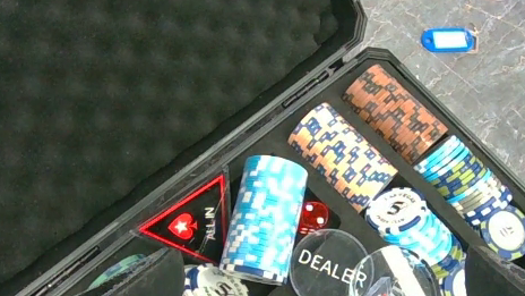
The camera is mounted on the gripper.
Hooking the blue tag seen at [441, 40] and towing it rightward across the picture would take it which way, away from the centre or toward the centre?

away from the centre

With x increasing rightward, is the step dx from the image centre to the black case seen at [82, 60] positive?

no

